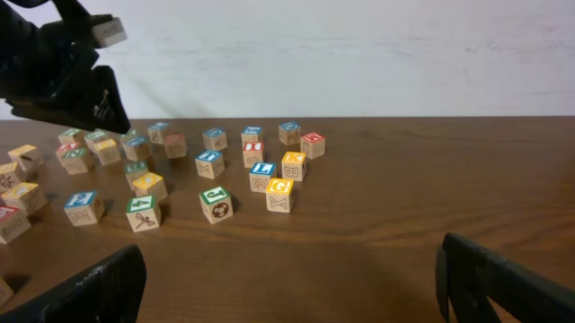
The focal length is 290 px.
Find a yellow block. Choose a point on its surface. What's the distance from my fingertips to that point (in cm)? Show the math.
Where the fingertips would meet: at (284, 267), depth ~ 9.5 cm
Yellow block: at (280, 185), depth ~ 35.8 cm
Forward = object depth - fingertip depth = 35.8 - 9.5 = 26.3 cm
Right of the fingertips ~ -0.5 cm
Down from the fingertips ~ -0.4 cm
Straight-line distance = sqrt(forward**2 + right**2 + down**2) = sqrt(26.3**2 + (-0.5)**2 + (-0.4)**2) = 26.3 cm
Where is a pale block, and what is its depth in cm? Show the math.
Location: (214, 197)
Opposite edges: (212, 189), (222, 220)
Size in the image = sqrt((222 - 212)**2 + (220 - 189)**2) = 33 px
Actual size ~ 3.9 cm
Depth = focal length * actual size / size in the image = 290 * 3.9 / 33 = 34.3 cm
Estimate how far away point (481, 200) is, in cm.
36.5
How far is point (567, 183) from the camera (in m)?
0.387
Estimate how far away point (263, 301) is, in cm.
26.1
